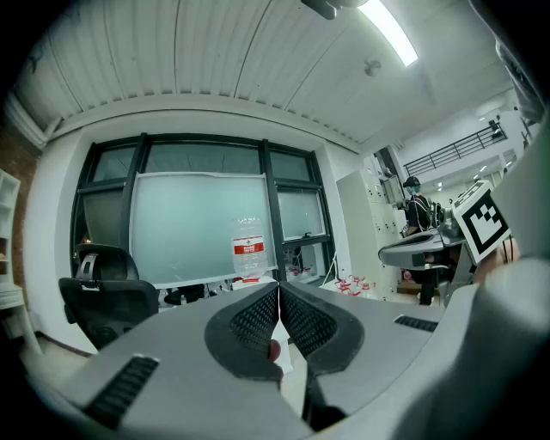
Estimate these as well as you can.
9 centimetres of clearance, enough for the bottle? No.
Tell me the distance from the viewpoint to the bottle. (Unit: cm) The bottle lies at roughly 80.3 centimetres from the camera.
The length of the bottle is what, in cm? Measured end to end, the bottle is approximately 41.4 centimetres.
